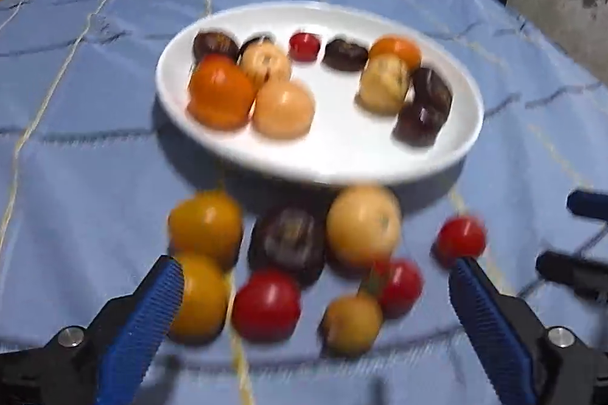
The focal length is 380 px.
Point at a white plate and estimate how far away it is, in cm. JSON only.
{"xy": [349, 146], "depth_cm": 26.1}
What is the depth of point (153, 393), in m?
0.14
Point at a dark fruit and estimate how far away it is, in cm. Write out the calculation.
Pixel: (288, 237)
Endpoints: (252, 229), (324, 255)
Span in the image = √((324 - 252)² + (255 - 229)²) = 77 px
True span ≈ 3.9 cm
Depth = focal length × true span / span in the image = 380 × 3.9 / 77 = 19.2 cm
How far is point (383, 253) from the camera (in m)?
0.19
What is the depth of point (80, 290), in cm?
16.2
